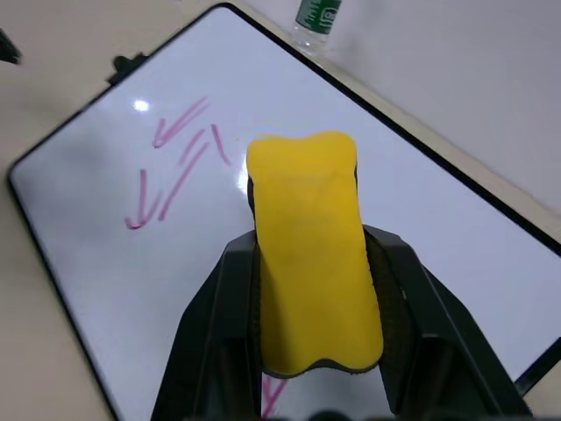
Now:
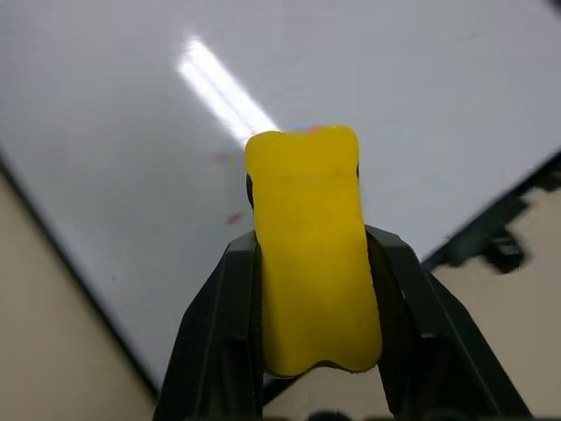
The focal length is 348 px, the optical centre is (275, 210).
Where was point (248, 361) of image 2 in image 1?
on the gripper
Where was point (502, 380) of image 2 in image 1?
on the gripper
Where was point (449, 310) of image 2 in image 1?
on the gripper
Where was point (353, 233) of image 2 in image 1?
moved
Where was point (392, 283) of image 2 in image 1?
on the gripper
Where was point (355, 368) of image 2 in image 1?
on the gripper
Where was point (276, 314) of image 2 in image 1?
moved
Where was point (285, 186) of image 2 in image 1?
moved
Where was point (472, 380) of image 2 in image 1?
on the gripper
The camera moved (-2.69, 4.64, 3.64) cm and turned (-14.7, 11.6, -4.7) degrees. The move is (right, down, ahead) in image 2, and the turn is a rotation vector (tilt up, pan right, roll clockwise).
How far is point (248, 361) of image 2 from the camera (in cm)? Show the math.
In image 1: it moves with the camera, so can't triangulate
Depth by eye ≈ 6.3 cm
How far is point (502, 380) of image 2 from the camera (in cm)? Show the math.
In image 1: it moves with the camera, so can't triangulate
Depth by eye ≈ 5.7 cm
